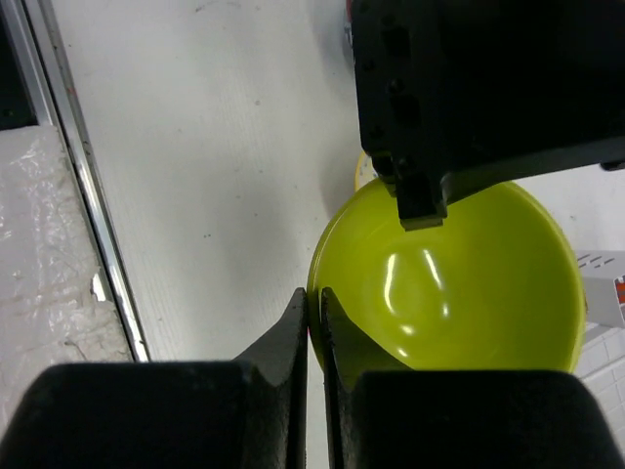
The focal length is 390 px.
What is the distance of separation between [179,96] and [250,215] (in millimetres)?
122

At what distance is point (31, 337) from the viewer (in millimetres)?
290

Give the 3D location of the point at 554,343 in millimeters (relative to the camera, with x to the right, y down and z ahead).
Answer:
(95, 42, 154)

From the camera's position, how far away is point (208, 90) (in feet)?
1.134

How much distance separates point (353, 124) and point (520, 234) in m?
0.260

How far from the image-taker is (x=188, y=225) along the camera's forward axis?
336mm

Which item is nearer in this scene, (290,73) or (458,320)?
(458,320)

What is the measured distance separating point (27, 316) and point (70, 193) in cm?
9.9

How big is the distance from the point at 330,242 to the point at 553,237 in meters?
0.090

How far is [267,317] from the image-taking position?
14.02 inches

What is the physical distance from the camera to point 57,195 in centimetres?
29.8

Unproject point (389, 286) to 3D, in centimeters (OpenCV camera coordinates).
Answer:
(3.4, 2.3, 18.9)

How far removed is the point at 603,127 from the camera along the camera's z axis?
0.073 m

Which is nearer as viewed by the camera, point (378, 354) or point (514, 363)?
point (378, 354)

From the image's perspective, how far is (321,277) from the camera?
0.151 m

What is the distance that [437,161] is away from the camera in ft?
0.296

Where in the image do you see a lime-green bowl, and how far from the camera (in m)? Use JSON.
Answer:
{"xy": [459, 283], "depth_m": 0.188}

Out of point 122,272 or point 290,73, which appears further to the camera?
point 290,73
